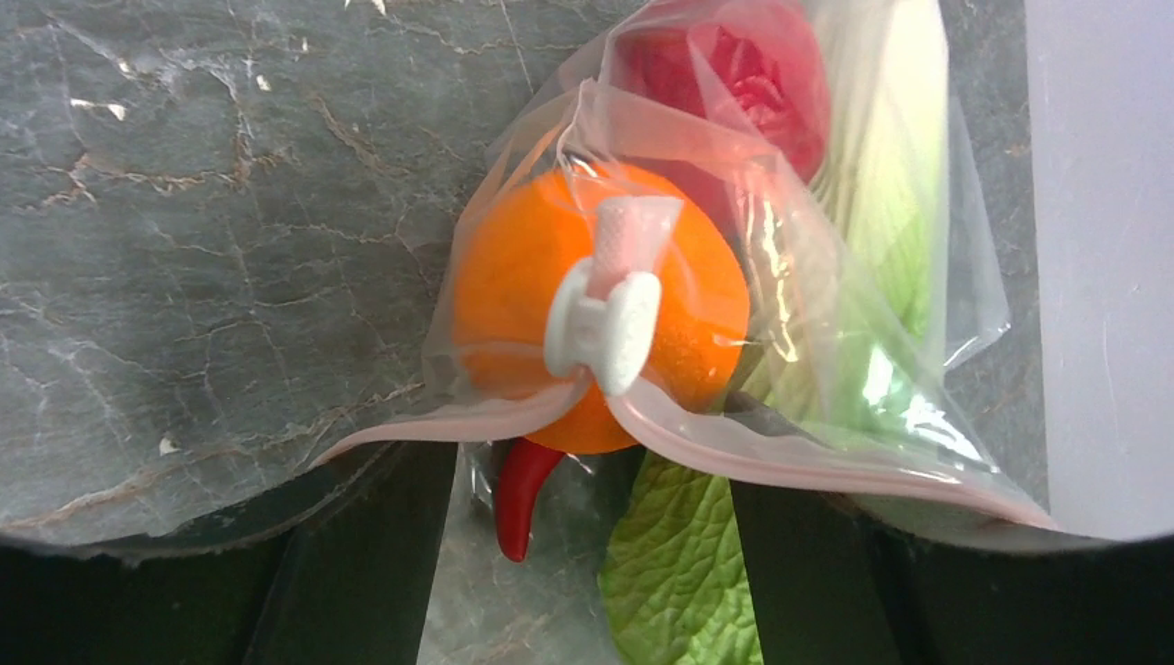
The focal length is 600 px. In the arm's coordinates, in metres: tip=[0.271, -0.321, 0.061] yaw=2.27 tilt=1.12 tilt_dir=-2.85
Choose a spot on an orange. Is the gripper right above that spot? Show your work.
Orange: at (528, 243)
Where the gripper would land: (588, 409)
Offset right in the image: about -0.027 m
Offset up in the image: about 0.035 m
Image right, in the arm's axes = (cos(yaw), sin(yaw)) = (cos(2.27), sin(2.27)) = (-0.644, 0.765)
Image up, in the arm's axes = (-sin(yaw), cos(yaw)) = (-0.765, -0.644)
Move = offset right * image right + offset up * image up = -0.027 * (-0.644, 0.765) + 0.035 * (-0.765, -0.644) = (-0.009, -0.043) m
New position = tip + move = (0.271, -0.321) + (-0.009, -0.043) = (0.262, -0.364) m
Distance to move = sqrt((-0.009)^2 + (-0.043)^2) = 0.044 m
Lined up (within 0.02 m)? 0.044 >= 0.02, so no
